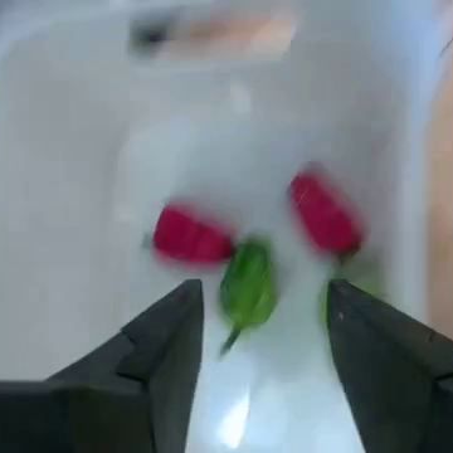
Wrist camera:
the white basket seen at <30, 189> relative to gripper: Left by 8 centimetres, up by 2 centimetres, forward by 4 centimetres
